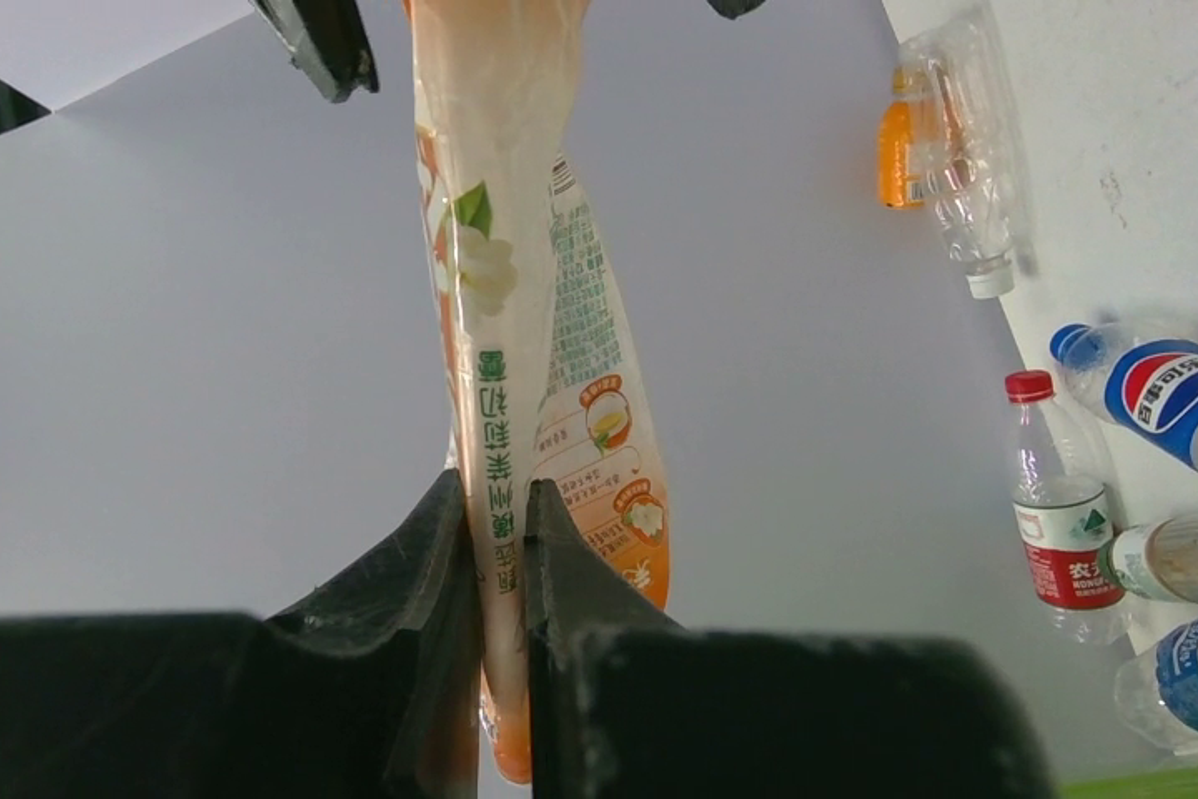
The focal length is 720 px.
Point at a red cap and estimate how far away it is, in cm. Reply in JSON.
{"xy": [1025, 383], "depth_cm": 56.3}
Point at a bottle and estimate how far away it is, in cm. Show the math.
Position in the image: (1060, 465)
Endpoints: (1045, 372), (1081, 641)
Span in the image = sqrt((1081 - 1045)**2 + (641 - 372)**2) = 271 px
Actual span ~ 22.6 cm
Depth = focal length * actual span / span in the image = 720 * 22.6 / 271 = 60.0 cm
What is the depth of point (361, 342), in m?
0.783
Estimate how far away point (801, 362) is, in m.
0.691
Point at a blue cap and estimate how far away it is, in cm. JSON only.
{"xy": [1070, 332], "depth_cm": 49.2}
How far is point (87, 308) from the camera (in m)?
0.886
